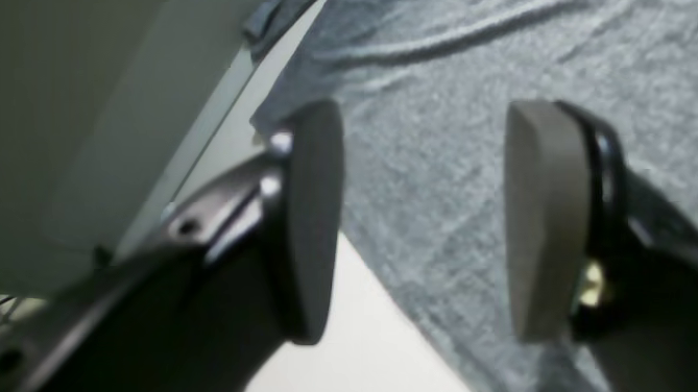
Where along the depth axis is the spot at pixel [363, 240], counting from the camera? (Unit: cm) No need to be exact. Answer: Close to 46 cm.
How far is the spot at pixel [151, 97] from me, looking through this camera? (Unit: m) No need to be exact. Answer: It's 0.74 m away.
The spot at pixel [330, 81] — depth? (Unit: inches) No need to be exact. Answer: It's about 22 in away.
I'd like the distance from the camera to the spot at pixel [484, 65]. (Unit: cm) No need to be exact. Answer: 41 cm or so.
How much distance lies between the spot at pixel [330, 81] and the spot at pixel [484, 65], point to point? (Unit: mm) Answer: The distance is about 191 mm.
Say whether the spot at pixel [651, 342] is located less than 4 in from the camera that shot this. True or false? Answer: True.
